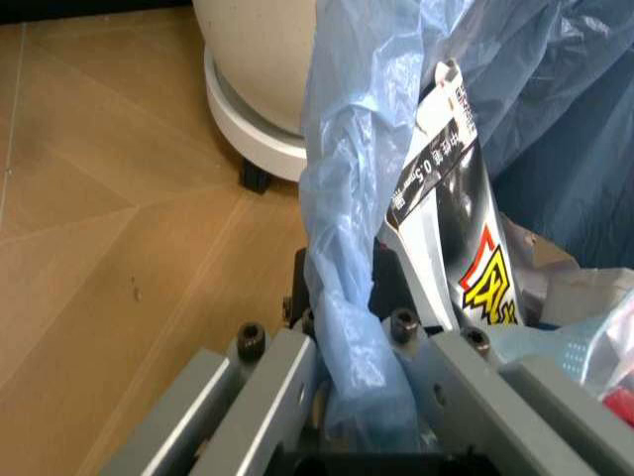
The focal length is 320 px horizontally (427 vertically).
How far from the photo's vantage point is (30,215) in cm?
52.9

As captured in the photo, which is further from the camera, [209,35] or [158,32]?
[158,32]

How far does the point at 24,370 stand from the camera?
0.44 meters

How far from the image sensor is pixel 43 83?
0.65 metres

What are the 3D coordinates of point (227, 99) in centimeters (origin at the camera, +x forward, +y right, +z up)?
(53.3, -14.6, 17.3)

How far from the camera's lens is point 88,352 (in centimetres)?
45.6

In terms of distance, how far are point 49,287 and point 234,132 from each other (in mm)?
331

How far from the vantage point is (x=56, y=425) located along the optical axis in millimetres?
416

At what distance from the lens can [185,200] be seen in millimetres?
574

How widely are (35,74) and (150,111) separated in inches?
9.60

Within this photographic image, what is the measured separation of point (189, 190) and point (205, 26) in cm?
22.0

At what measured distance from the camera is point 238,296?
0.51 metres

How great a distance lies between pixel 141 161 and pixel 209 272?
22.4cm

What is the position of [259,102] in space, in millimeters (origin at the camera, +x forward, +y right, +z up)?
(474, -83, 150)

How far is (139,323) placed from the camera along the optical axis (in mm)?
480

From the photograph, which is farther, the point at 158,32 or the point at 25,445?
the point at 158,32

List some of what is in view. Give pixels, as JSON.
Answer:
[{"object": "silver packet", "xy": [446, 227]}, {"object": "blue bag", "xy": [346, 326]}]

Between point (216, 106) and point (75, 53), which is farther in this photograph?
point (75, 53)
